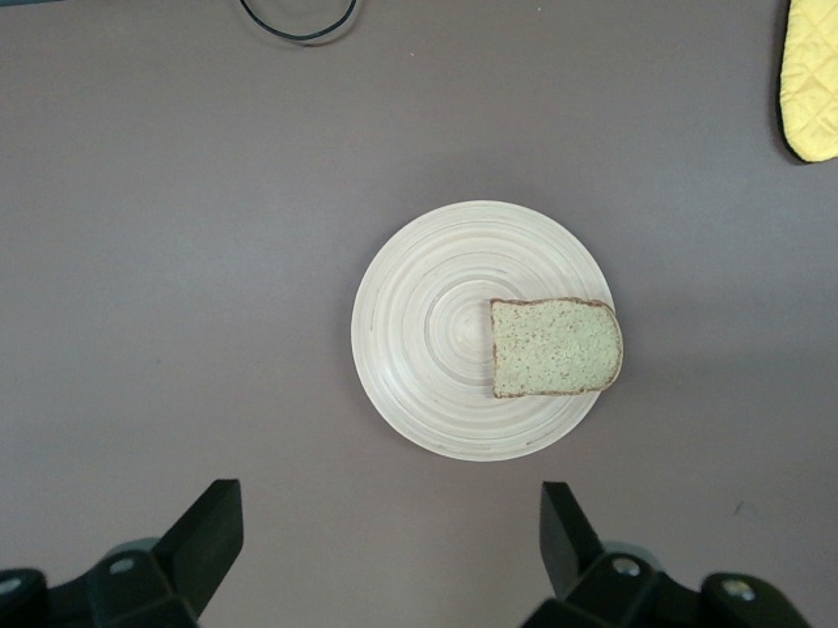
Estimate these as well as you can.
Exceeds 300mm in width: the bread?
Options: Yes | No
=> No
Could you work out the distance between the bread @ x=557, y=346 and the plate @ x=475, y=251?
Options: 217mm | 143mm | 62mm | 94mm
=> 143mm
